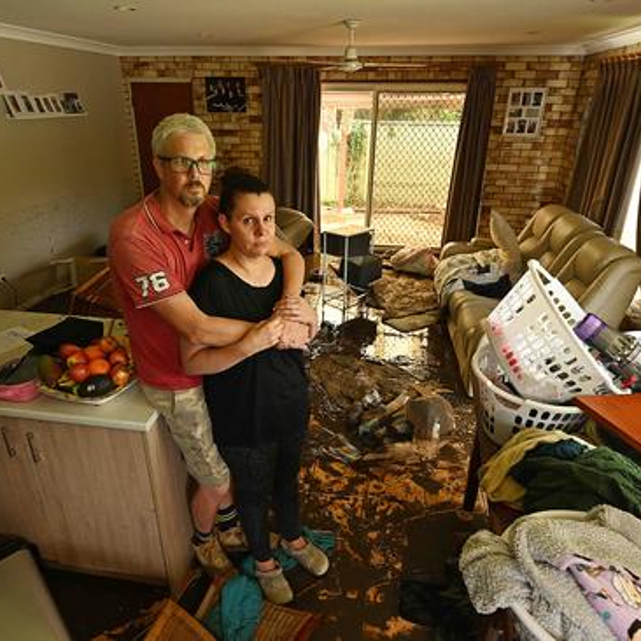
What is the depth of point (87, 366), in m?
1.39
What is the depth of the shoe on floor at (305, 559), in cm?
175.5
